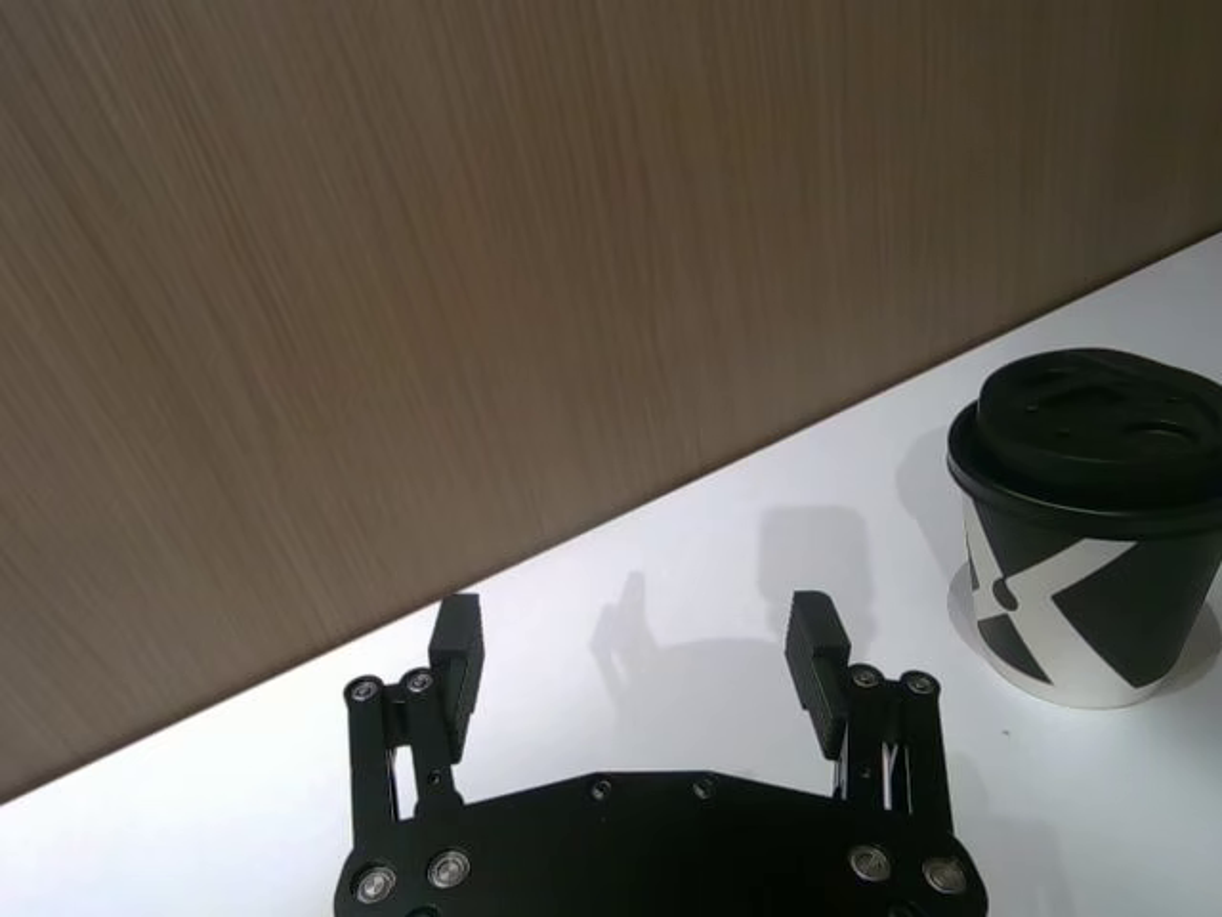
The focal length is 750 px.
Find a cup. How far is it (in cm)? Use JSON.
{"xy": [1083, 463], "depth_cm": 21.9}
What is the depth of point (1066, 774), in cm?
25.0
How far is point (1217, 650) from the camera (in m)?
0.281
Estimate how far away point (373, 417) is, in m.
0.361
